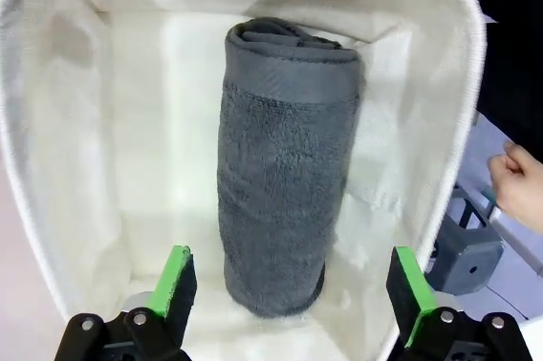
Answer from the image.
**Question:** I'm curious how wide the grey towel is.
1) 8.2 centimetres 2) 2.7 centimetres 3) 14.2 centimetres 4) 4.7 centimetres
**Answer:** 1

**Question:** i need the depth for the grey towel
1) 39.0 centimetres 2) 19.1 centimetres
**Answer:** 2

